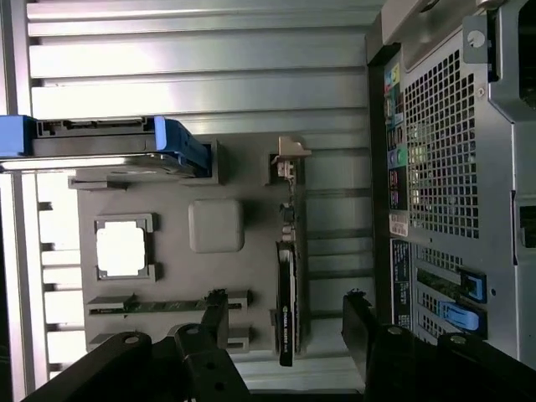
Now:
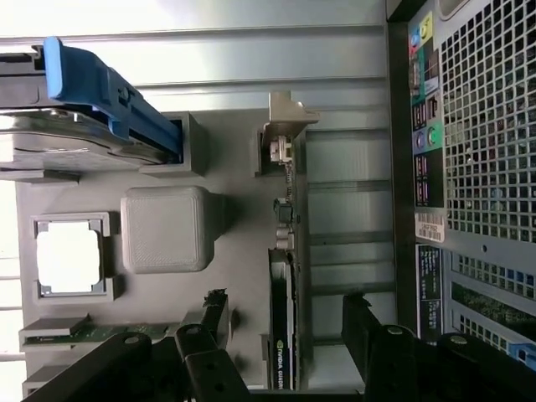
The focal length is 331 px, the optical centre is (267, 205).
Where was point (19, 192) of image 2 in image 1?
[80, 197]
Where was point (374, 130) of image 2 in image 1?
[358, 148]
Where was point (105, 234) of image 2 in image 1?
[148, 230]
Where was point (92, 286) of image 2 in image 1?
[138, 270]
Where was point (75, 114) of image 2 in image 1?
[162, 155]
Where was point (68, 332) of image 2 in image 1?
[122, 306]
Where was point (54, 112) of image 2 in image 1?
[152, 155]
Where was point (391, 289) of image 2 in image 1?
[371, 273]
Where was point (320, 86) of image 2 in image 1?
[316, 114]
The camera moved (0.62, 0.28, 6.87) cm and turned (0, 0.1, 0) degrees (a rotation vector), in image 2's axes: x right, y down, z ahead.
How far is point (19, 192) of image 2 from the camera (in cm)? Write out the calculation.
Match in image 1: (80, 197)
Lens distortion: small
Corrected for the turn = (80, 197) rotated by (0, -0.1, 0) degrees = (79, 197)
Disparity in x = 79 − 19 = 60 px
Pixels from centre = 79 − 267 = -188 px
Depth = (focal length × move right − pixels from centre × move ahead) ÷ disparity = (331 × 0.62 − (-188) × 6.87) ÷ 60 = (205.22 − (-1291.56)) ÷ 60 = 1496.78 ÷ 60 = 24.9 cm
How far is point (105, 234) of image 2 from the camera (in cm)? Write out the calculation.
Match in image 1: (148, 230)
Lens distortion: small
Corrected for the turn = (148, 230) rotated by (0, -0.1, 0) degrees = (147, 230)
Disparity in x = 147 − 105 = 42 px
Pixels from centre = 147 − 267 = -120 px
Depth = (focal length × move right − pixels from centre × move ahead) ÷ disparity = (331 × 0.62 − (-120) × 6.87) ÷ 42 = (205.22 − (-824.4)) ÷ 42 = 1029.62 ÷ 42 = 24.5 cm
